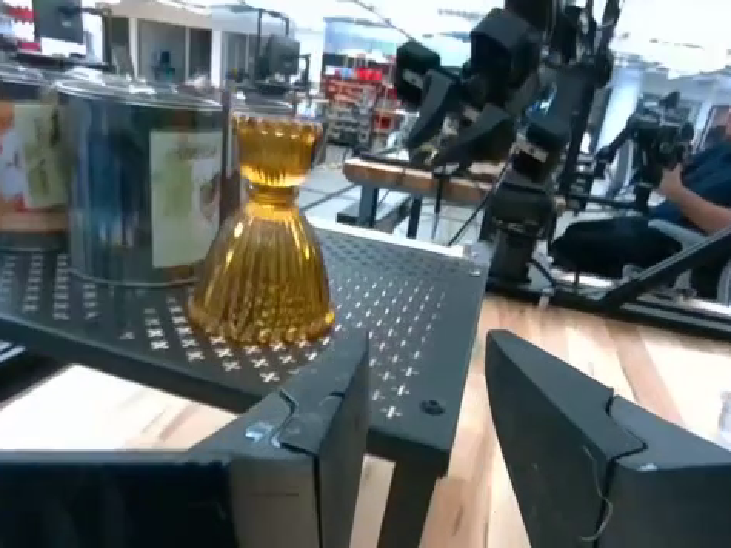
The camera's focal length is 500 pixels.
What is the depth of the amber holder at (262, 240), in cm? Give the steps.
Physical size ≈ 9.4 cm
Edge pixels: (261, 117), (261, 347)
Size in the image = 347 - 117 = 230 px
Distance from the camera = focal length * physical size / size in the image = 500 * 9.4 / 230 = 20.4 cm
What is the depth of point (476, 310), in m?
0.280
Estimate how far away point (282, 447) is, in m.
0.060
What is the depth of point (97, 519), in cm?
3.6
